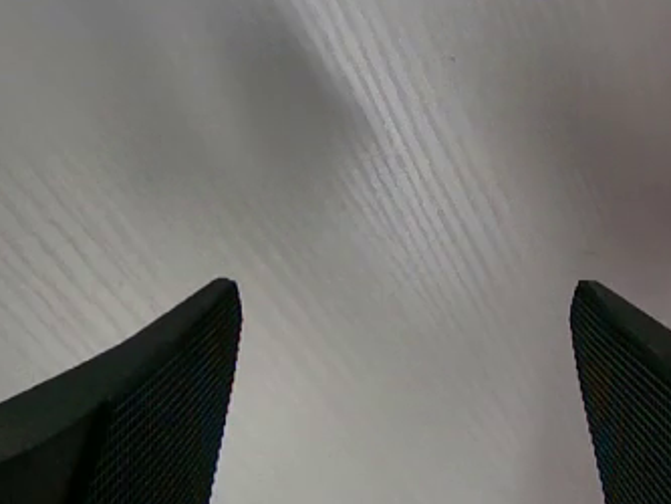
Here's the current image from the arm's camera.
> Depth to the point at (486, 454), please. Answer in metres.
0.260 metres
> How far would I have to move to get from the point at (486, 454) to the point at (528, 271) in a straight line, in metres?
0.065 metres
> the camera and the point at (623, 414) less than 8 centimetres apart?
no
